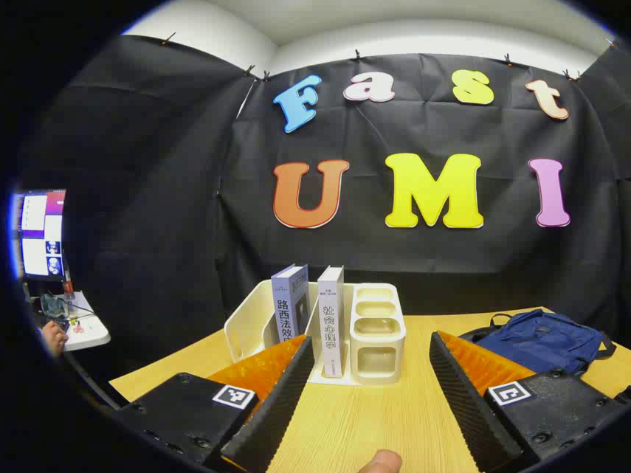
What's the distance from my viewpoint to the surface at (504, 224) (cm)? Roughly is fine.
58
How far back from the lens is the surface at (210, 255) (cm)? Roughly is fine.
94
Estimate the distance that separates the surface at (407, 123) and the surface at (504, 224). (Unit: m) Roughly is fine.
0.55
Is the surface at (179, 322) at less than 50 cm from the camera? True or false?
False
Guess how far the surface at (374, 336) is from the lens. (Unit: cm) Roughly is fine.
37
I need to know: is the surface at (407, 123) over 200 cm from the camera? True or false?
False
